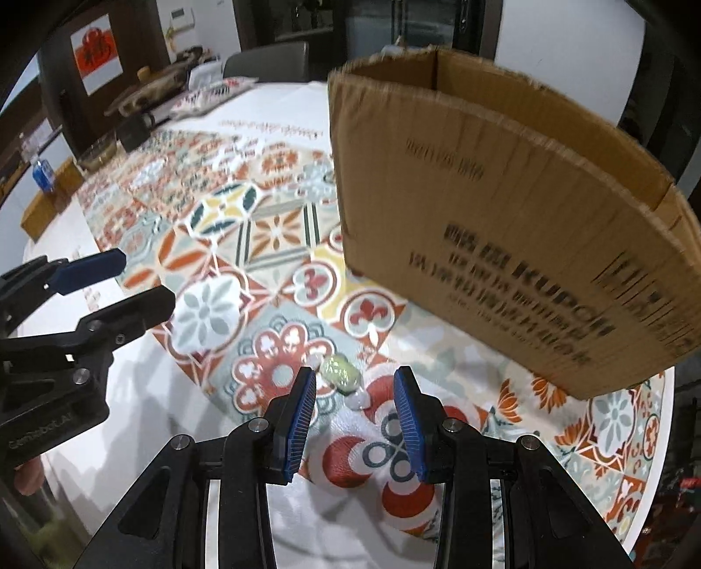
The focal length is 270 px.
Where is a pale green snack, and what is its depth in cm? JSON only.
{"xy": [337, 370], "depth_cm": 17.0}
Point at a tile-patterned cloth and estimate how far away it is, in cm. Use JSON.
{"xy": [232, 222], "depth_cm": 25.3}
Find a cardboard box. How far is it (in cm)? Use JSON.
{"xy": [490, 200], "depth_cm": 9.0}
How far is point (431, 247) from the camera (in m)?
0.14
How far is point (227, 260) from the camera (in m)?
0.23
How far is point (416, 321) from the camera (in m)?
0.19
